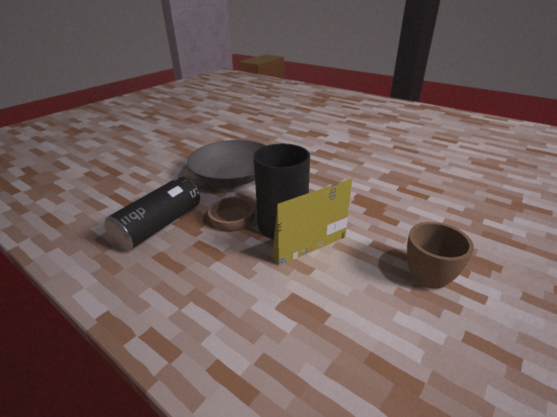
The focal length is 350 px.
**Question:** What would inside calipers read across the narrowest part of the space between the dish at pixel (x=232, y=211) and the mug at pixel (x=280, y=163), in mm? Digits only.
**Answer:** 6

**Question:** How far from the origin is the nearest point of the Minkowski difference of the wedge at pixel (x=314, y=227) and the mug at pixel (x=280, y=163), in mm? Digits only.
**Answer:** 17

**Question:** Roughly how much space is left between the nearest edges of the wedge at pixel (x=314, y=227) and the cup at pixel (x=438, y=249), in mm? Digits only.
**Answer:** 84

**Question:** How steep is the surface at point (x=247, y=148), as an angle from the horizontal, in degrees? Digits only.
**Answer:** 52

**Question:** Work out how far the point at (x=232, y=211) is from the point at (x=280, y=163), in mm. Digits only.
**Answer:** 110

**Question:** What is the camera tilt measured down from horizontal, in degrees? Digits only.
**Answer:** 34

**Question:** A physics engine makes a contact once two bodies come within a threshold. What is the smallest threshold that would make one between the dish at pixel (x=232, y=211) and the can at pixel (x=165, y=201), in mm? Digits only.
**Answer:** 22

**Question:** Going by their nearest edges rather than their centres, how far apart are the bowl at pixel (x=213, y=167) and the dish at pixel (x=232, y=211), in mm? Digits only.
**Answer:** 30

